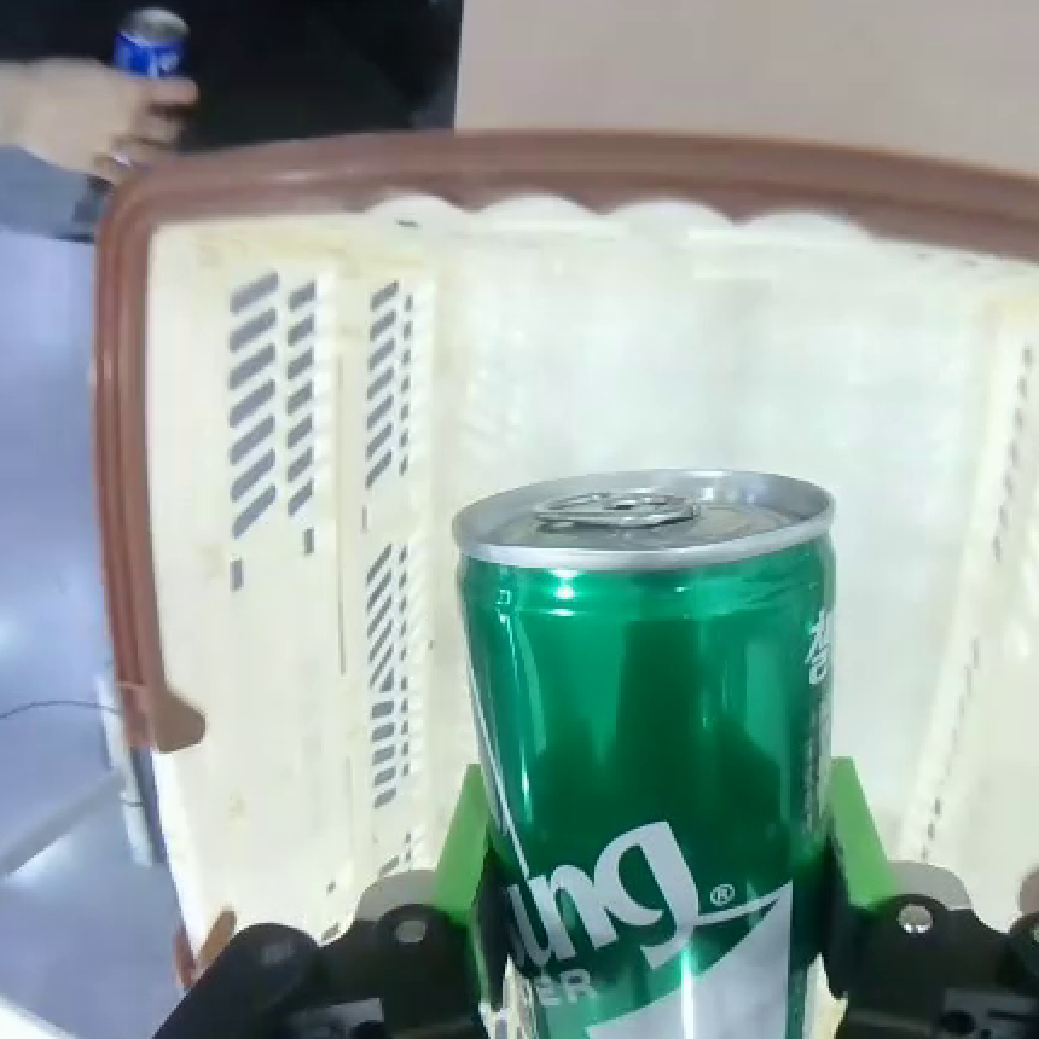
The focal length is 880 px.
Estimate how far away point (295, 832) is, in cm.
30.0
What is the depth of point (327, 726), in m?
0.315
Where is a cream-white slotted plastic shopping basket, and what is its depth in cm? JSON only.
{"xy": [361, 334], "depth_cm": 30.2}
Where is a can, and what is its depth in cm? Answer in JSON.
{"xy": [646, 610], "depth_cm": 10.0}
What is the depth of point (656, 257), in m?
0.340
